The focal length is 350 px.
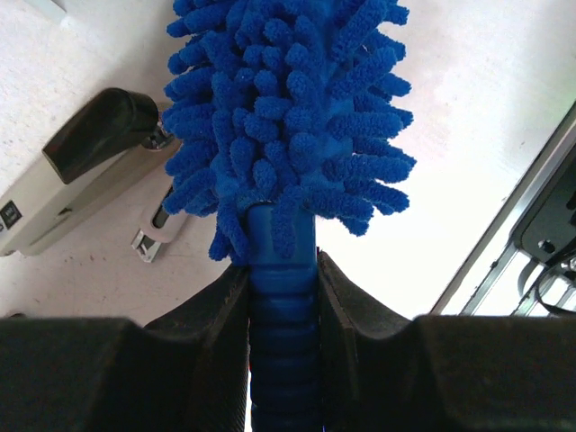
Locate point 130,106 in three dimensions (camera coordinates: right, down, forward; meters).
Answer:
(-0.086, -0.059, 0.191)

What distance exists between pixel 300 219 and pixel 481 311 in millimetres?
190

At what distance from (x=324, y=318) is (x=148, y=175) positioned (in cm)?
19.2

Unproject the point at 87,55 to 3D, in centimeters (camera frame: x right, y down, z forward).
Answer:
(-14.3, -11.4, 25.0)

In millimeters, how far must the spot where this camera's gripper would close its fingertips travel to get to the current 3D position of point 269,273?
35

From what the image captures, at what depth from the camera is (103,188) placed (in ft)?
0.79

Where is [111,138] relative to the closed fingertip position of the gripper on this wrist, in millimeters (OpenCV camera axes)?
(-96, -61, 44)

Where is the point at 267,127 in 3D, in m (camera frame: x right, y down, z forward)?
(-0.006, -0.027, 0.108)

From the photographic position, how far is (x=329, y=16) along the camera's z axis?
0.356ft

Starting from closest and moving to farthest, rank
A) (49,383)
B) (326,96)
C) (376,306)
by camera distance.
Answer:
(49,383)
(376,306)
(326,96)

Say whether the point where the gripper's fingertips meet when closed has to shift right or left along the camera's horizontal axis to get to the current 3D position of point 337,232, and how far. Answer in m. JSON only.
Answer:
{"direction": "right", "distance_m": 0.036}

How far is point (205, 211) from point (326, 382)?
72 mm

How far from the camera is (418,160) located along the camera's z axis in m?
0.24

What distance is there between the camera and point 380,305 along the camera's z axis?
0.09 m

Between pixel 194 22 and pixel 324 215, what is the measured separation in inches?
3.20

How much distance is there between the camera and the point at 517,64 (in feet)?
0.76

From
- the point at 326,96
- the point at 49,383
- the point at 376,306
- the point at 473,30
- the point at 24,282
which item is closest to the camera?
the point at 49,383

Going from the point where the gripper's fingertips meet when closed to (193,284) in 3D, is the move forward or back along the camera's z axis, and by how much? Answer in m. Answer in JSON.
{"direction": "forward", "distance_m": 0.102}

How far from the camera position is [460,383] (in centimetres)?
3.2

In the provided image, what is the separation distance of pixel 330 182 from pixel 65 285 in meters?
0.24

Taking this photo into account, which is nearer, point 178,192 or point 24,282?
point 178,192

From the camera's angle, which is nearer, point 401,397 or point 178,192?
point 401,397

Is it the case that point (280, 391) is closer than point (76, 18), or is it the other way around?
point (280, 391)

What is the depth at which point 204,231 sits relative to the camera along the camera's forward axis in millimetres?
249

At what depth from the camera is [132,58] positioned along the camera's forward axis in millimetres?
248

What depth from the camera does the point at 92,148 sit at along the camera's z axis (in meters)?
0.19

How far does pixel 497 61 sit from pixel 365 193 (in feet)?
0.62
